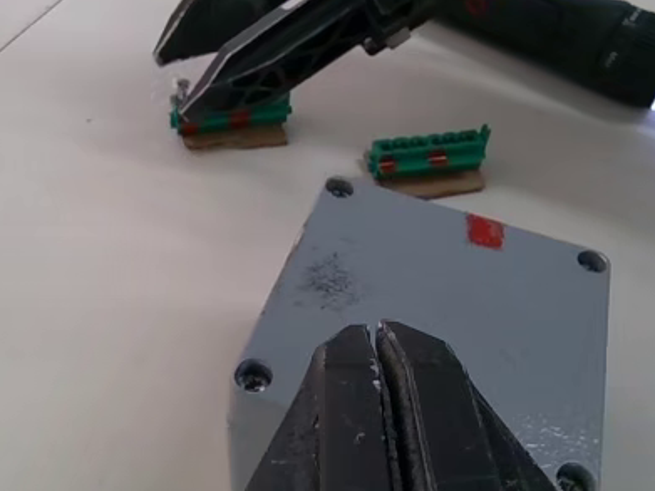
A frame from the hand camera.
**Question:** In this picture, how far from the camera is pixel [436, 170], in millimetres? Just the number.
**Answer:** 254

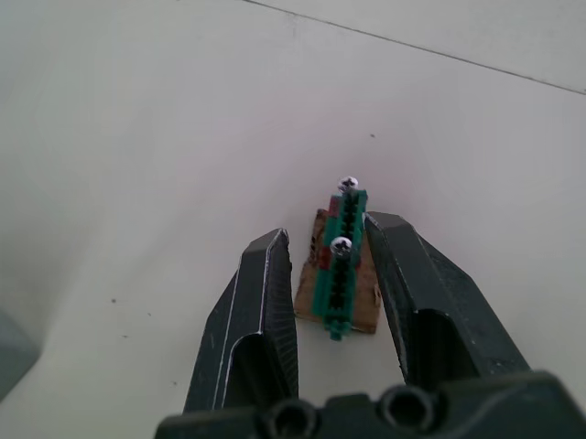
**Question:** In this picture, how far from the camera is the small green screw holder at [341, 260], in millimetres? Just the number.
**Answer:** 111

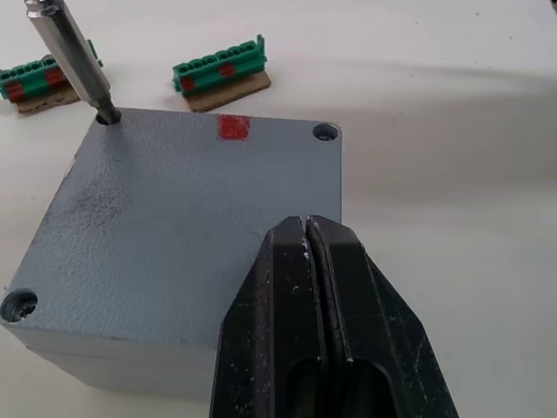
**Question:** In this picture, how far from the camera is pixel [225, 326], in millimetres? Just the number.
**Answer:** 66

